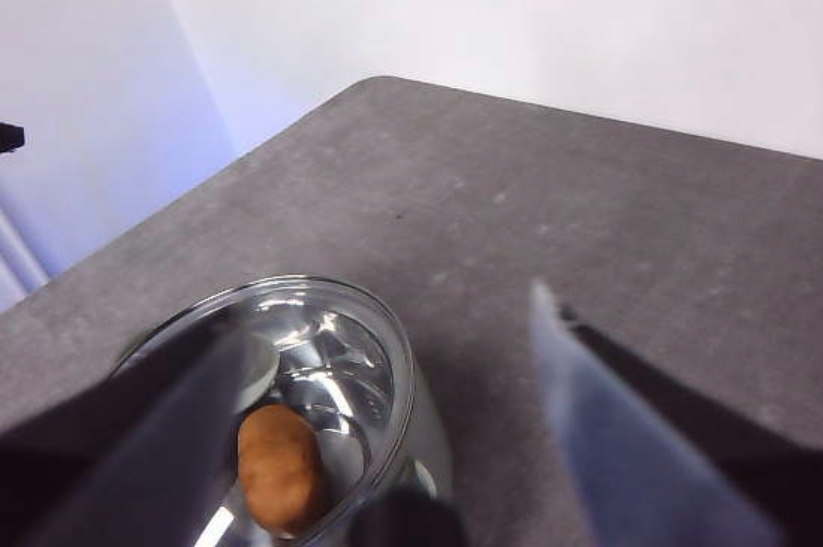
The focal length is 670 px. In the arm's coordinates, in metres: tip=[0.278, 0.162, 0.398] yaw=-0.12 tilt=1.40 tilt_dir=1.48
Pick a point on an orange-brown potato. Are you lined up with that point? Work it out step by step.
Orange-brown potato: at (279, 471)
Going straight down, the gripper lands: below the picture
Gap right in the picture ≈ -0.122 m
Gap up in the picture ≈ 0.180 m
Picture right, in the arm's axes = (cos(yaw), sin(yaw)) = (cos(-0.12), sin(-0.12)) = (0.993, -0.120)
Picture up, in the arm's axes = (-sin(yaw), cos(yaw)) = (0.120, 0.993)
Move = gap right × picture right + gap up × picture up = -0.122 × (0.993, -0.120) + 0.180 × (0.120, 0.993) = (-0.100, 0.193) m
Target = tip + move = (0.278, 0.162) + (-0.100, 0.193) = (0.178, 0.355) m
Distance to move = √((-0.100)² + 0.193²) = 0.217 m
Lined up (within 0.02 m)? 0.217 ≥ 0.02, so no
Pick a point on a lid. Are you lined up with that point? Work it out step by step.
Lid: at (331, 353)
Going straight down, the gripper lands: below the picture
Gap right in the picture ≈ -0.098 m
Gap up in the picture ≈ 0.288 m
Picture right, in the arm's axes = (cos(yaw), sin(yaw)) = (cos(-0.12), sin(-0.12)) = (0.993, -0.120)
Picture up, in the arm's axes = (-sin(yaw), cos(yaw)) = (0.120, 0.993)
Move = gap right × picture right + gap up × picture up = -0.098 × (0.993, -0.120) + 0.288 × (0.120, 0.993) = (-0.063, 0.298) m
Target = tip + move = (0.278, 0.162) + (-0.063, 0.298) = (0.215, 0.460) m
Distance to move = √((-0.063)² + 0.298²) = 0.305 m
Lined up (within 0.02 m)? 0.305 ≥ 0.02, so no
